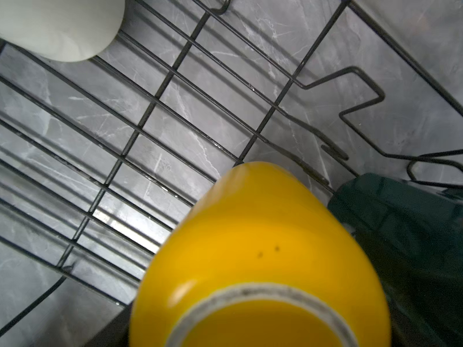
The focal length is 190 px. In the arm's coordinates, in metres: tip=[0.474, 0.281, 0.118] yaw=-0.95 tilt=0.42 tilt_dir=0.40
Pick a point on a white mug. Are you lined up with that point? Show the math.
White mug: pixel (66, 30)
Spot straight below the gripper: (245, 219)
Offset right in the picture ~ -0.111 m
Offset up in the picture ~ 0.126 m
Picture right, in the arm's axes = (cos(yaw), sin(yaw)) = (cos(-0.95), sin(-0.95)) = (0.582, -0.813)
Picture up, in the arm's axes = (-sin(yaw), cos(yaw)) = (0.813, 0.582)
Move = offset right * picture right + offset up * picture up = -0.111 * (0.582, -0.813) + 0.126 * (0.813, 0.582) = (0.038, 0.164) m
New position = tip + move = (0.474, 0.281) + (0.038, 0.164) = (0.512, 0.445) m
Length of the move = sqrt(0.038**2 + 0.164**2) = 0.168 m
Lined up (within 0.02 m)? 0.168 >= 0.02, so no
